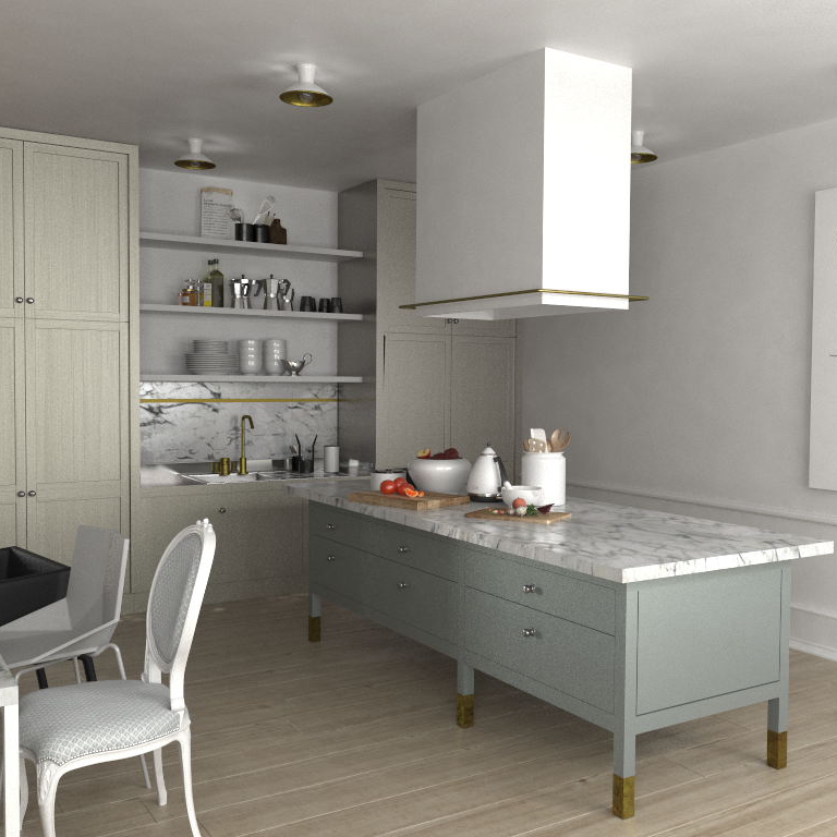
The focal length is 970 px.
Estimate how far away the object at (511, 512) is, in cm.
345.3
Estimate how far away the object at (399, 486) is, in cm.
384.7
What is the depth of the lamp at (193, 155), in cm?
473.9
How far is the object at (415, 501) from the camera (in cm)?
385.4
